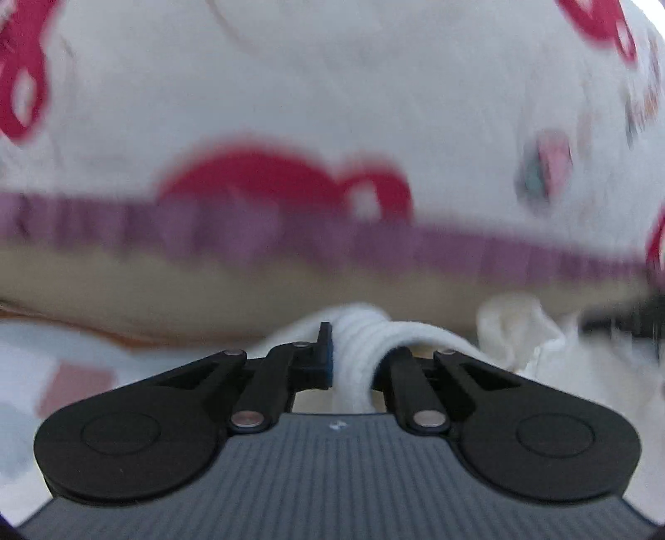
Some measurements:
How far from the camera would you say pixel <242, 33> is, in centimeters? About 17.8cm from the camera.
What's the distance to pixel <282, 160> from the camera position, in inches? 8.8in, roughly.
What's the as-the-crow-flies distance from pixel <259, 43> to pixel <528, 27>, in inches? Best guess: 9.6in.
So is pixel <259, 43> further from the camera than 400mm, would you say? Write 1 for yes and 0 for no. 0
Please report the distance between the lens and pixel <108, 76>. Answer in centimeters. The camera is 16.8cm from pixel <108, 76>.
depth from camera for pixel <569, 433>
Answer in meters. I'd estimate 0.045m.
